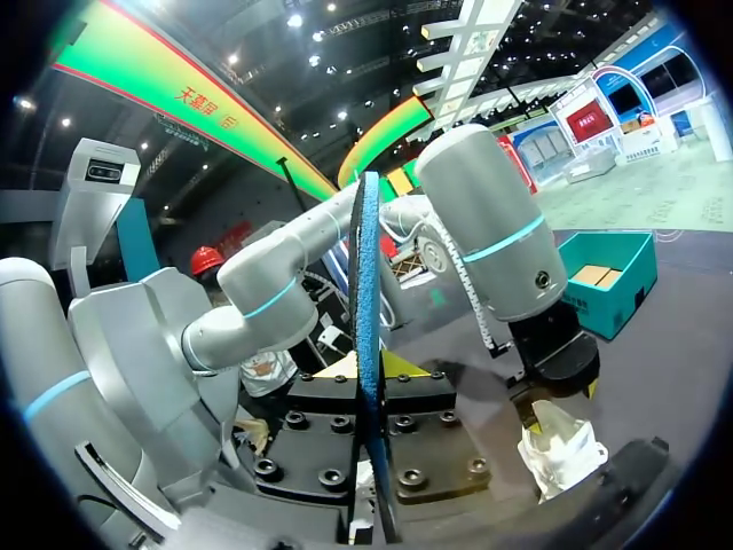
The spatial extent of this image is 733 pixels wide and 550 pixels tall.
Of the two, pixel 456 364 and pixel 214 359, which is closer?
pixel 214 359

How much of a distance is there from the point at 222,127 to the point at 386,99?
4778 mm

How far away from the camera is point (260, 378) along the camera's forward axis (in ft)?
3.86

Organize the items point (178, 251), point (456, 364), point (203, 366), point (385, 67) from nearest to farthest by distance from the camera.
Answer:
point (203, 366), point (456, 364), point (385, 67), point (178, 251)

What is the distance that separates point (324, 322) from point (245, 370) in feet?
4.13

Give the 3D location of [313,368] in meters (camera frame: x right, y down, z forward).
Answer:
(-0.546, 0.971, 2.068)

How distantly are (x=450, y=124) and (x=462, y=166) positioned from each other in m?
9.20

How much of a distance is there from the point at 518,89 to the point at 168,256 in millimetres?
13692

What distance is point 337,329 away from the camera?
2.40 metres

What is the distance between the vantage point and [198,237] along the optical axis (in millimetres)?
6573

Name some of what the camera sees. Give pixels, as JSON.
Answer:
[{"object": "insole", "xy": [367, 264]}]

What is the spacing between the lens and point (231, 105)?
4075 mm

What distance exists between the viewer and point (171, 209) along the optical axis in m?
5.67

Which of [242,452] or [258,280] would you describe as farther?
[242,452]

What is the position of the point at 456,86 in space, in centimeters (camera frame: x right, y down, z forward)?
(268.5, -563.9, 588.0)

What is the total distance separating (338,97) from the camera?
552.8 cm

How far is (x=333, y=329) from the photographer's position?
2.37 meters

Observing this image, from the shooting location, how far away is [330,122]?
20.599 ft
